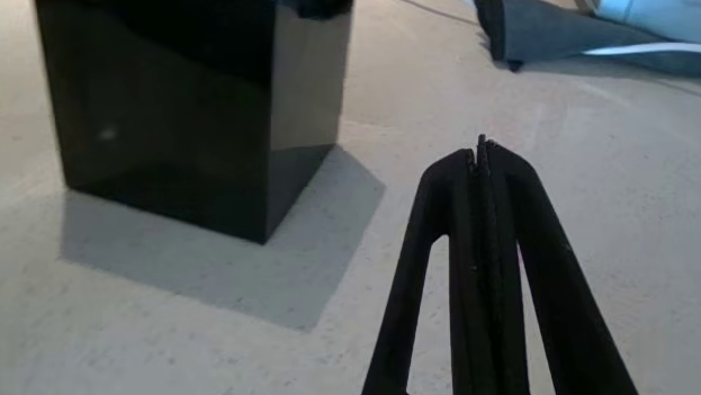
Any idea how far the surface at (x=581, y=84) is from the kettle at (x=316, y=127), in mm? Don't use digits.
Not in view

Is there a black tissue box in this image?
Yes

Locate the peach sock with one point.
Peach sock not visible

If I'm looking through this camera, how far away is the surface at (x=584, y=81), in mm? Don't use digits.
Six hundred twenty-five millimetres

